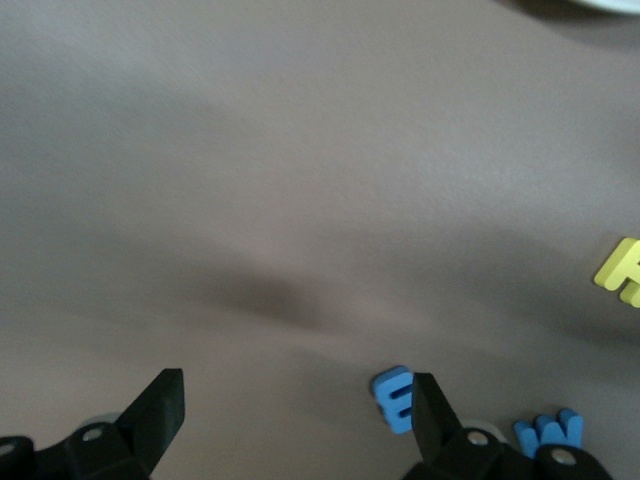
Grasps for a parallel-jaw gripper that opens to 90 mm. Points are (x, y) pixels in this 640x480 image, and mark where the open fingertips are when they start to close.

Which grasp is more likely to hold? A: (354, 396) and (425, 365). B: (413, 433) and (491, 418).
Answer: A

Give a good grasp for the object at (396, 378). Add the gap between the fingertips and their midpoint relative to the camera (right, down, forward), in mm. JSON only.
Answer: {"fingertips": [[347, 402], [430, 396]], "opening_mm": 50, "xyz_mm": [39, 92, 229]}

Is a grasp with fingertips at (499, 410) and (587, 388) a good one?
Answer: No

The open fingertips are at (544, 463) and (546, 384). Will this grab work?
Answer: Yes

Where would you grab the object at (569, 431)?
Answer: [[502, 435], [589, 414]]

